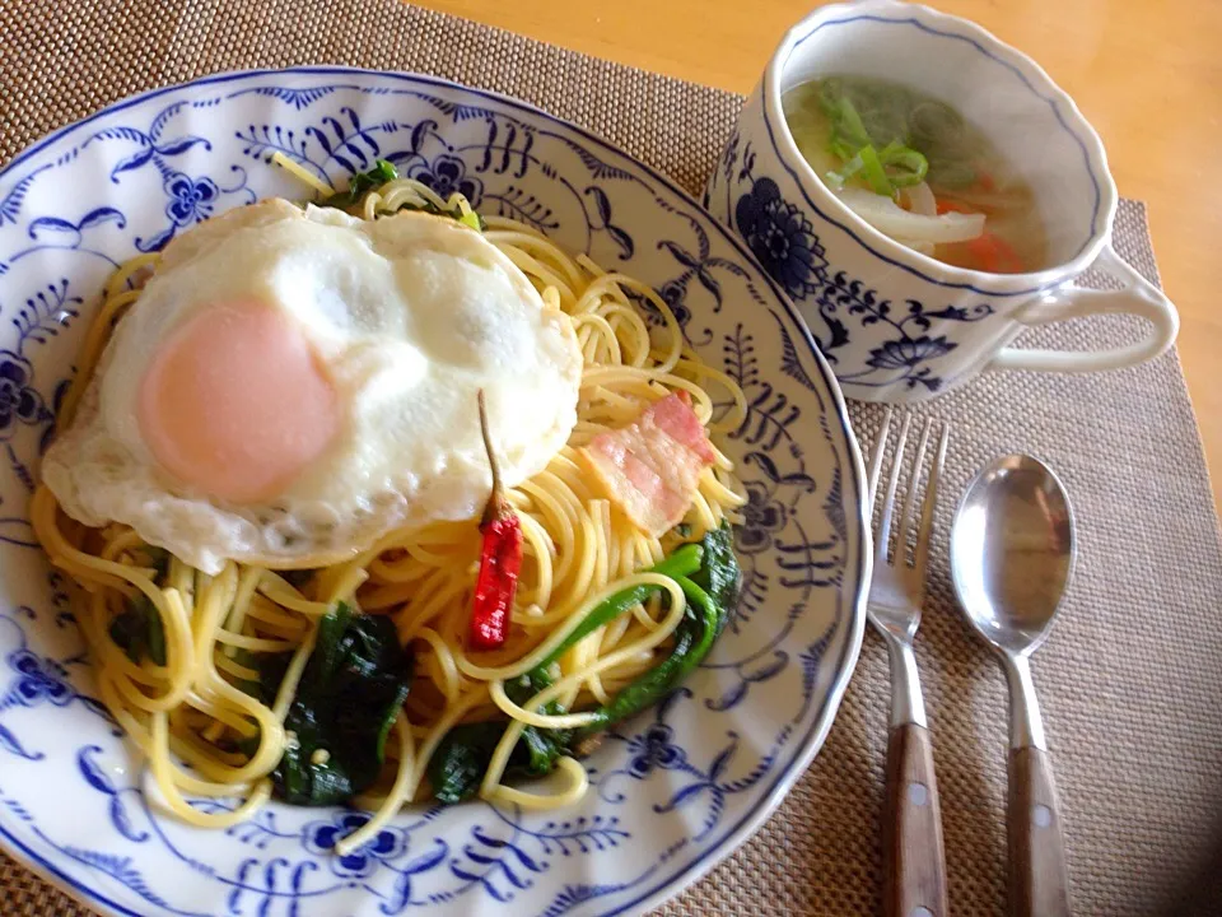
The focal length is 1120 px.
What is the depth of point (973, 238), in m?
0.35
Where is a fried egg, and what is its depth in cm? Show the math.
Position in the image: (315, 387)
Edge pixels: (47, 452), (570, 326)
Span in the image = √((570 − 47)² + (452 − 326)²) = 538 px
True span ≈ 13.1 cm
Distance from the camera = focal length × true span / span in the image = 1120 × 13.1 / 538 = 27.3 cm
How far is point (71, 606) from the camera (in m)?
0.28
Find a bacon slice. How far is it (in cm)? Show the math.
Position in the image: (653, 462)
Edge pixels: (628, 516), (688, 396)
Span in the image = √((688 − 628)² + (516 − 396)²) = 134 px
True span ≈ 3.8 cm
Distance from the camera = focal length × true span / span in the image = 1120 × 3.8 / 134 = 31.8 cm
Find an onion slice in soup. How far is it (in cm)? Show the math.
Position in the image: (910, 220)
Edge pixels: (836, 195), (982, 234)
Span in the image = √((982 − 836)² + (234 − 195)²) = 151 px
True span ≈ 4.5 cm
Distance from the camera = focal length × true span / span in the image = 1120 × 4.5 / 151 = 33.4 cm
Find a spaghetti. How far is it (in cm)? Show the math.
Position in the image: (409, 577)
Edge pixels: (119, 720), (740, 419)
Span in the image = √((740 − 119)² + (720 − 419)²) = 690 px
True span ≈ 18.3 cm
Distance from the camera = focal length × true span / span in the image = 1120 × 18.3 / 690 = 29.7 cm
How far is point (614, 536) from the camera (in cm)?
31.6
